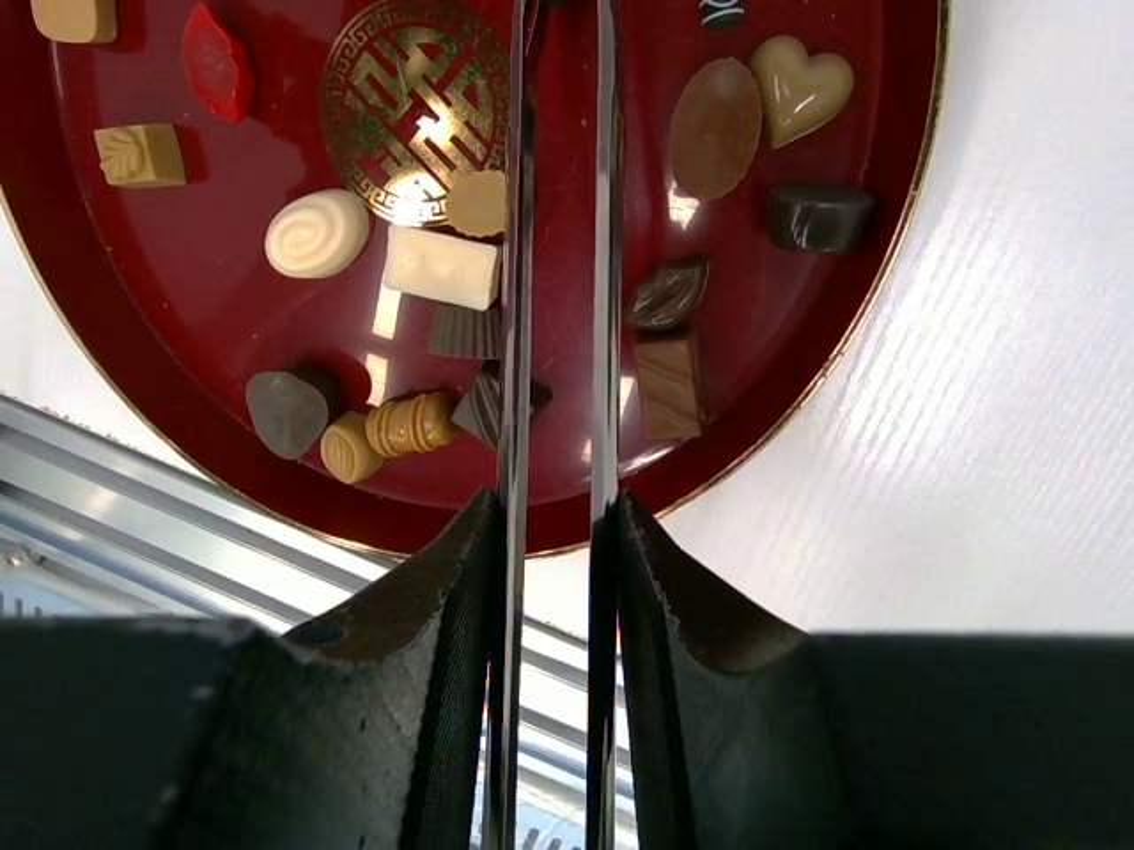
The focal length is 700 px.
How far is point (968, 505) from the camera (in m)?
0.23
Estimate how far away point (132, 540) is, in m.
0.31
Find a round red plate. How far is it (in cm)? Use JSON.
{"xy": [160, 275], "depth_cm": 26.2}
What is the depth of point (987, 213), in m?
0.20
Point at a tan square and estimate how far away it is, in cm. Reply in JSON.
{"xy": [139, 158], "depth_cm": 23.2}
